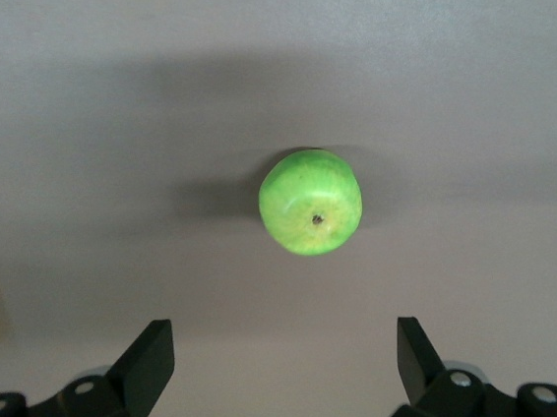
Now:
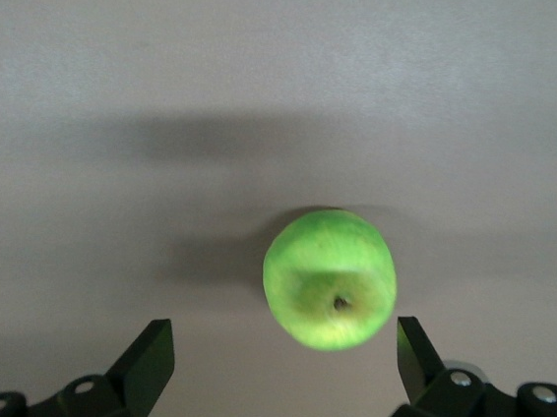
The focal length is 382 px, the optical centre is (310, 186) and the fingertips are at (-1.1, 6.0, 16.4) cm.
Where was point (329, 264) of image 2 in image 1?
[307, 190]
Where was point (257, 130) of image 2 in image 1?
[252, 70]
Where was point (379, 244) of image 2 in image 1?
[347, 175]
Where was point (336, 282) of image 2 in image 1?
[313, 204]
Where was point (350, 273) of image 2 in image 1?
[324, 197]
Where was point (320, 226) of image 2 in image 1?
[301, 162]
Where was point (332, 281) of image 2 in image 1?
[310, 203]
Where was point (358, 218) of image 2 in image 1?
[333, 156]
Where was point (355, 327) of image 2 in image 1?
[329, 236]
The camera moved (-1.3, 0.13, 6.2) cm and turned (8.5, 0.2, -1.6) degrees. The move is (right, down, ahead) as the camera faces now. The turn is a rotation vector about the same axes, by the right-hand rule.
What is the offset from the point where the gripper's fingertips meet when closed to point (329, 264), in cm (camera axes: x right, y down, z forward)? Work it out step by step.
Match in image 1: (307, 190)
Lens distortion: small
Without the rotation = (307, 190) rotated by (-8.5, -0.2, 1.6) degrees = (305, 247)
Parallax in x = 305 - 329 = -24 px
Pixels from centre = 305 - 310 = -5 px
Depth = (focal length * move right - pixels from centre * move ahead) / parallax = (382 * (-1.3) - (-5) * 6.2) / (-24) = (-496.6 - (-31)) / (-24) = -465.6 / (-24) = 19.4 cm
Right of the camera = (x - centre x) * depth / focal length = (329 - 310) * 19.4 / 382 = 1.0 cm
Down from the camera = (y - centre y) * depth / focal length = (264 - 186) * 19.4 / 382 = 4.0 cm
From the fingertips = (right, down, depth) - fingertips = (1.0, 4.0, 19.4) - (-1.1, 6.0, 16.4) = (2.1, -2.0, 3.0) cm
Between the fingers? no
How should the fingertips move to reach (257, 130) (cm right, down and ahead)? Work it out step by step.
Match in image 1: (252, 70)
Lens distortion: small
Without the rotation = (252, 70) rotated by (-8.5, -0.2, 1.6) degrees = (255, 128)
Parallax in x = 255 - 257 = -2 px, too small to triangulate
Depth ~ 24.4 cm
Right of the camera = (x - centre x) * depth / focal length = (257 - 310) * 24.4 / 382 = -3.4 cm
Down from the camera = (y - centre y) * depth / focal length = (130 - 186) * 24.4 / 382 = -3.6 cm
From the fingertips = (right, down, depth) - fingertips = (-3.4, -3.6, 24.4) - (-1.1, 6.0, 16.4) = (-2.3, -9.6, 8.0) cm
Between the fingers? no
